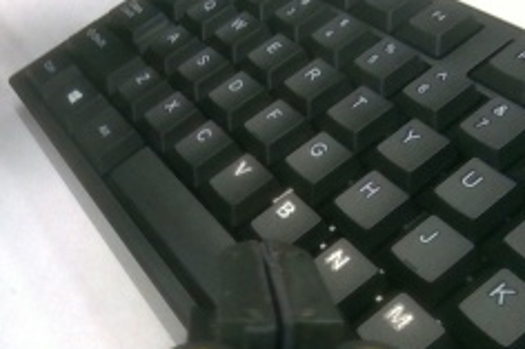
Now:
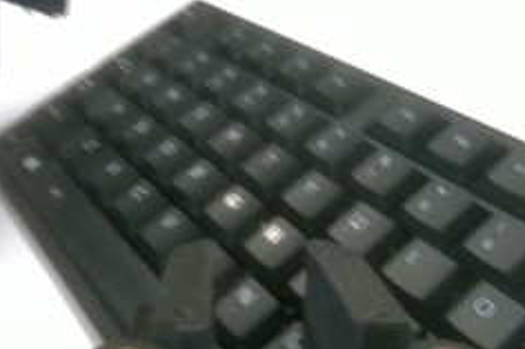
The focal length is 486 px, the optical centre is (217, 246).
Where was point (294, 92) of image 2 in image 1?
[384, 28]
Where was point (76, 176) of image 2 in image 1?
[127, 113]
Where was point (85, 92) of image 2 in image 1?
[131, 16]
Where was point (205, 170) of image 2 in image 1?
[282, 112]
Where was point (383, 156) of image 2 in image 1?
[499, 106]
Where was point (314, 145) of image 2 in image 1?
[413, 89]
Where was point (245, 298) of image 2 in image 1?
[338, 263]
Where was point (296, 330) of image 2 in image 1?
[402, 302]
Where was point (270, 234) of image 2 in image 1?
[364, 189]
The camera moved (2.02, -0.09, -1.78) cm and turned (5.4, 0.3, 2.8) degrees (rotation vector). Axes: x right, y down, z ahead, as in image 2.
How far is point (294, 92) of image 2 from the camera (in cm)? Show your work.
In image 1: (384, 28)
Lens distortion: small
Without the rotation = (384, 28) rotated by (-5.4, -0.3, -2.8) degrees = (366, 74)
Shift in x = 366 - 294 = 72 px
Pixels from centre = 366 - 217 = 149 px
Depth = (focal length × move right - pixels from centre × move ahead) / shift = (486 × 2.02 - 149 × (-1.78)) / 72 = (981.72 - (-265.22)) / 72 = 1246.94 / 72 = 17.3 cm
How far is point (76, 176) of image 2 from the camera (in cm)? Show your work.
In image 1: (127, 113)
Lens distortion: small
Without the rotation = (127, 113) rotated by (-5.4, -0.3, -2.8) degrees = (121, 165)
Shift in x = 121 - 76 = 45 px
Pixels from centre = 121 - 217 = -96 px
Depth = (focal length × move right - pixels from centre × move ahead) / shift = (486 × 2.02 - (-96) × (-1.78)) / 45 = (981.72 - 170.88) / 45 = 810.84 / 45 = 18.0 cm
